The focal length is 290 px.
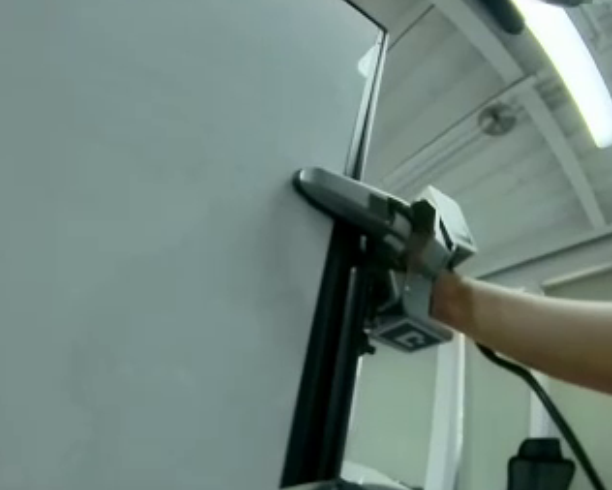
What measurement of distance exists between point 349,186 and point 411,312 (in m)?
0.113

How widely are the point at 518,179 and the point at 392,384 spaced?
228.2 centimetres

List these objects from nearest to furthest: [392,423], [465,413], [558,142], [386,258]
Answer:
[386,258] < [558,142] < [465,413] < [392,423]

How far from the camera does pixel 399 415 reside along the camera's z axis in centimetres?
250.8

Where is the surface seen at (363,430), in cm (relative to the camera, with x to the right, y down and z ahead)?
(64.4, 203.8, 275.5)

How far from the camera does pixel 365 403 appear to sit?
295.0 cm

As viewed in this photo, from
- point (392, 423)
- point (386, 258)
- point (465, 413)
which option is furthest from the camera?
point (392, 423)

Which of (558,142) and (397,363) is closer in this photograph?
(558,142)

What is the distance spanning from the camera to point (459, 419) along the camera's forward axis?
203.5 cm

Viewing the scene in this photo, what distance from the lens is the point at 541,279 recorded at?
2.057 metres

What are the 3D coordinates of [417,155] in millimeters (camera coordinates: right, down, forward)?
(703, -604, 1900)

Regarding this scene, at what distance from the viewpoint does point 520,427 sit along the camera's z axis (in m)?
1.609

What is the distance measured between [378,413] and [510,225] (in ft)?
7.472

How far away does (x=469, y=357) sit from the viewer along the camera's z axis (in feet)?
7.622

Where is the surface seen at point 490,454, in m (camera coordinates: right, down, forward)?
(1.516, 1.570, 1.663)

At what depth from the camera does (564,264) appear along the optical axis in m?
1.931

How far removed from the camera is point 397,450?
228.6 cm

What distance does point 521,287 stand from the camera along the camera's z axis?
2185mm

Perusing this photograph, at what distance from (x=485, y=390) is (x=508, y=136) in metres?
1.968

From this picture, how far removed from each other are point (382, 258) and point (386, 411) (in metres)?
3.052

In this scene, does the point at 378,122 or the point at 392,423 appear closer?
the point at 378,122

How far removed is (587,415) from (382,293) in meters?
2.385

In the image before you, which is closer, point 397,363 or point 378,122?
point 378,122
